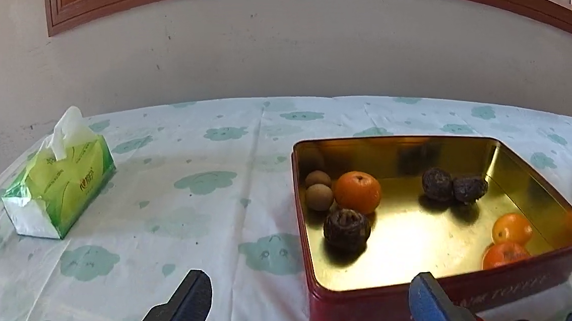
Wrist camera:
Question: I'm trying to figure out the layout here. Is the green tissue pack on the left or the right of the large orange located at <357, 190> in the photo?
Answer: left

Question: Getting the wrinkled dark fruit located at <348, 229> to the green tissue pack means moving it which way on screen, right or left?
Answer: left

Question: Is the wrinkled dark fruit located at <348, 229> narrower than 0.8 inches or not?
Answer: nope

